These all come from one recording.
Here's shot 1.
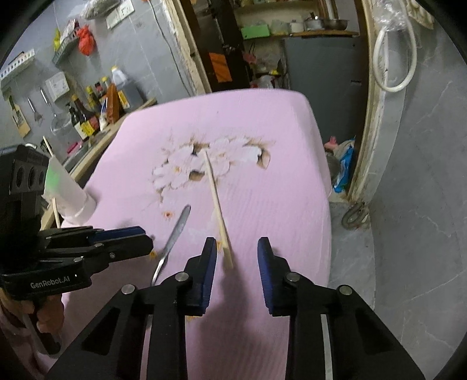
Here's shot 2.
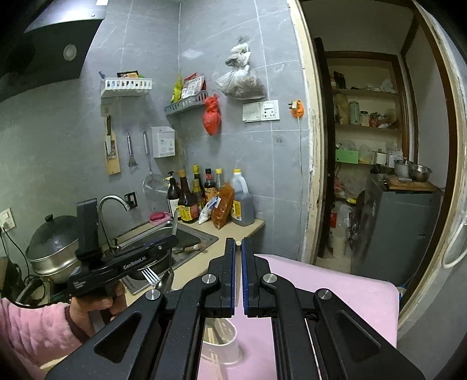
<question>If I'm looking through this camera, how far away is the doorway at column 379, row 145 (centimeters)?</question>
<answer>137.8 cm.</answer>
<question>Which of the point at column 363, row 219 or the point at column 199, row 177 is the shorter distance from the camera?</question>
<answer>The point at column 199, row 177.</answer>
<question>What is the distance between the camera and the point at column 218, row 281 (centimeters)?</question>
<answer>7.5 cm.</answer>
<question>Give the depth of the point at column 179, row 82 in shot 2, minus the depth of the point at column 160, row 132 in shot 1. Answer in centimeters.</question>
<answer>45.7 cm.</answer>
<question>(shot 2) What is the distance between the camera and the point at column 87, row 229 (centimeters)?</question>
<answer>14.8 cm.</answer>
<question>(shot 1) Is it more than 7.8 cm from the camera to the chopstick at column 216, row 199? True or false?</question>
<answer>True.</answer>
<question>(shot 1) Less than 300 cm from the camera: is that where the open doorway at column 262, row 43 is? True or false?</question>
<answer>True.</answer>
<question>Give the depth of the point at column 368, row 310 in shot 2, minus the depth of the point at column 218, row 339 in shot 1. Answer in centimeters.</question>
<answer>19.9 cm.</answer>
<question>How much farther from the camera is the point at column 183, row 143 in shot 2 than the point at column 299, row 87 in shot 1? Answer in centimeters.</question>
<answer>22.8 cm.</answer>
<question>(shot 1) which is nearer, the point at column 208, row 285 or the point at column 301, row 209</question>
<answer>The point at column 208, row 285.</answer>
